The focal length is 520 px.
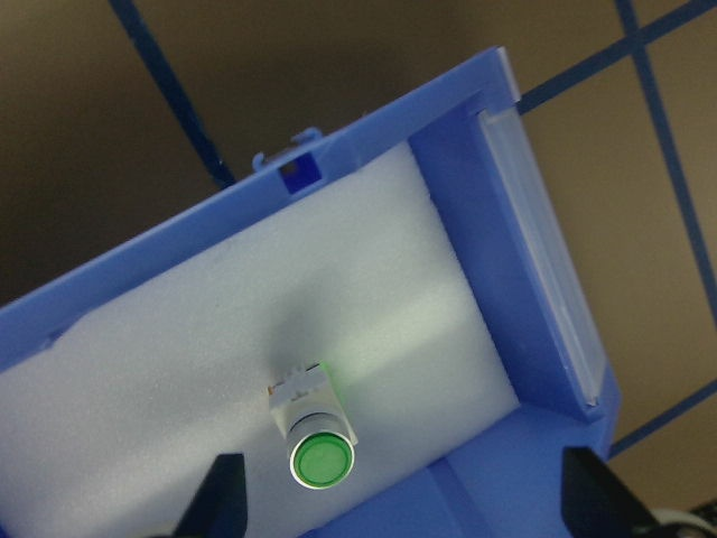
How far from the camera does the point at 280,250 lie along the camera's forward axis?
275 millimetres

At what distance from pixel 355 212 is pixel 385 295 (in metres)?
0.050

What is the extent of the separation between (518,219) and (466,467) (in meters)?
0.153

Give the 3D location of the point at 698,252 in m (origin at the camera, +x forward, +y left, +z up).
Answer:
(0.336, -0.218, 0.010)

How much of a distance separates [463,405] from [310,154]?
0.675ft

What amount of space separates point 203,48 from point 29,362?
7.10 inches

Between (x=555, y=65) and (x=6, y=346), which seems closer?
(x=6, y=346)

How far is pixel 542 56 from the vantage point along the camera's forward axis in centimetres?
28.7

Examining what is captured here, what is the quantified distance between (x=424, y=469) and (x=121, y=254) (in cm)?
23.2

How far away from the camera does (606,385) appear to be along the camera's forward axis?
27.8 centimetres

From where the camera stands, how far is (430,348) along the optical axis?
304mm

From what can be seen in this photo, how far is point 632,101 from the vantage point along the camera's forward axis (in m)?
0.303

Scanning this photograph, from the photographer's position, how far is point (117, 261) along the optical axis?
6.31 inches

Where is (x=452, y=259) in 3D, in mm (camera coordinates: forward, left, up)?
(295, -51, 5)

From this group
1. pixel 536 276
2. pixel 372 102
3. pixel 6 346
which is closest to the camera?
pixel 6 346

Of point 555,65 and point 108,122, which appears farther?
point 555,65

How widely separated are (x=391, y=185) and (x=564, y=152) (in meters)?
0.107

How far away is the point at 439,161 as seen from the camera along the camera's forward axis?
0.261 m

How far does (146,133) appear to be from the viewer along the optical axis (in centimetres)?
25.9

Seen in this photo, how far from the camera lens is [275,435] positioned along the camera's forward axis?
296 mm

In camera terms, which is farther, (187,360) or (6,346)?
(187,360)

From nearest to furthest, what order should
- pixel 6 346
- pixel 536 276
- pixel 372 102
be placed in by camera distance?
pixel 6 346 < pixel 536 276 < pixel 372 102

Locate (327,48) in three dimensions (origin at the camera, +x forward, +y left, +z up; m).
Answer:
(0.266, 0.018, 0.113)
